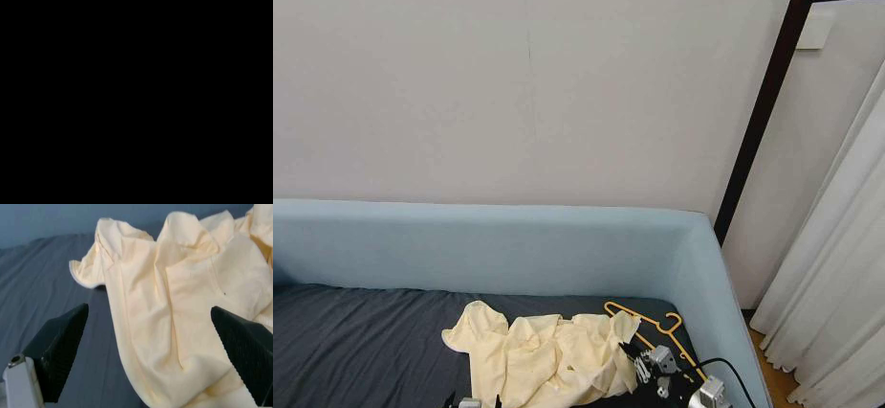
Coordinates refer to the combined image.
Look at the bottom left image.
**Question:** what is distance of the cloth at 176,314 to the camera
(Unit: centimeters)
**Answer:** 25.6 cm

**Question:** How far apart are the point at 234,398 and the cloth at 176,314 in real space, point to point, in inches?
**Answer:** 4.6 in

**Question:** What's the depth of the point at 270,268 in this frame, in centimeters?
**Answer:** 25.1 cm

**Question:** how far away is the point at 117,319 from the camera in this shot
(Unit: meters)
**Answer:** 0.268 m

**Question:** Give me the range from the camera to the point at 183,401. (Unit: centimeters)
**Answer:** 18.0 cm

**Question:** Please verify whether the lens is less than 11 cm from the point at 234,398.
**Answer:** No

